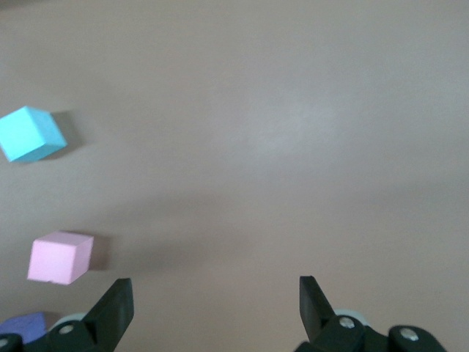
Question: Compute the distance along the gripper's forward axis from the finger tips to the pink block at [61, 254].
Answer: 25.3 centimeters

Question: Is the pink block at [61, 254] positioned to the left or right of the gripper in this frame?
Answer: Left

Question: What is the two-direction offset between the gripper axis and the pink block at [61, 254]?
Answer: Left by 25.0 centimeters and down by 8.7 centimeters

